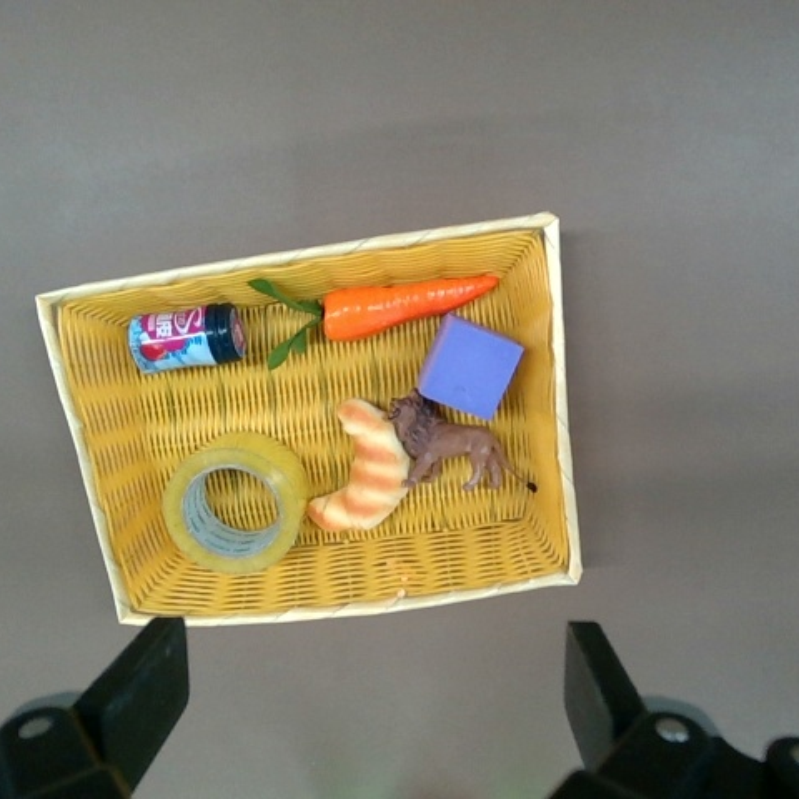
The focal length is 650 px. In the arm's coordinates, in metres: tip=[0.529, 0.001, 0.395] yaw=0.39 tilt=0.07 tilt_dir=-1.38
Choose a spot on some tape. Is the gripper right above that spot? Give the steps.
Tape: at (223, 548)
Going straight down, the gripper lands at: (413, 390)
Offset right in the image ≈ -0.162 m
Offset up in the image ≈ -0.130 m
Image right, in the arm's axes = (cos(yaw), sin(yaw)) = (cos(0.39), sin(0.39)) = (0.925, 0.380)
Image up, in the arm's axes = (-sin(yaw), cos(yaw)) = (-0.380, 0.925)
Move = offset right · image right + offset up · image up = -0.162 · (0.925, 0.380) + (-0.130) · (-0.380, 0.925) = (-0.100, -0.182) m
Target = tip + move = (0.529, 0.001) + (-0.100, -0.182) = (0.429, -0.181) m
Distance to move = √((-0.100)² + (-0.182)²) = 0.208 m
Lined up (within 0.02 m)? 0.208 ≥ 0.02, so no
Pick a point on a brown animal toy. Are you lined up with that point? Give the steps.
Brown animal toy: at (433, 440)
Going straight down, the gripper lands at: (413, 390)
Offset right in the image ≈ 0.015 m
Offset up in the image ≈ -0.039 m
Image right, in the arm's axes = (cos(yaw), sin(yaw)) = (cos(0.39), sin(0.39)) = (0.925, 0.380)
Image up, in the arm's axes = (-sin(yaw), cos(yaw)) = (-0.380, 0.925)
Move = offset right · image right + offset up · image up = 0.015 · (0.925, 0.380) + (-0.039) · (-0.380, 0.925) = (0.029, -0.030) m
Target = tip + move = (0.529, 0.001) + (0.029, -0.030) = (0.558, -0.029) m
Distance to move = √(0.029² + (-0.030)²) = 0.042 m
Lined up (within 0.02 m)? 0.042 ≥ 0.02, so no
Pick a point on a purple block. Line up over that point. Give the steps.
Purple block: at (471, 362)
Going straight down, the gripper lands at: (413, 390)
Offset right in the image ≈ 0.045 m
Offset up in the image ≈ 0.028 m
Image right, in the arm's axes = (cos(yaw), sin(yaw)) = (cos(0.39), sin(0.39)) = (0.925, 0.380)
Image up, in the arm's axes = (-sin(yaw), cos(yaw)) = (-0.380, 0.925)
Move = offset right · image right + offset up · image up = 0.045 · (0.925, 0.380) + 0.028 · (-0.380, 0.925) = (0.031, 0.043) m
Target = tip + move = (0.529, 0.001) + (0.031, 0.043) = (0.560, 0.044) m
Distance to move = √(0.031² + 0.043²) = 0.053 m
Already lined up (within 0.02 m)? 0.053 ≥ 0.02, so no
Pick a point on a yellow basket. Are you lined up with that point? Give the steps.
Yellow basket: at (451, 545)
Going straight down, the gripper lands at: (413, 390)
Offset right in the image ≈ 0.030 m
Offset up in the image ≈ -0.137 m
Image right, in the arm's axes = (cos(yaw), sin(yaw)) = (cos(0.39), sin(0.39)) = (0.925, 0.380)
Image up, in the arm's axes = (-sin(yaw), cos(yaw)) = (-0.380, 0.925)
Move = offset right · image right + offset up · image up = 0.030 · (0.925, 0.380) + (-0.137) · (-0.380, 0.925) = (0.080, -0.115) m
Target = tip + move = (0.529, 0.001) + (0.080, -0.115) = (0.609, -0.114) m
Distance to move = √(0.080² + (-0.115)²) = 0.140 m
Lined up (within 0.02 m)? 0.140 ≥ 0.02, so no
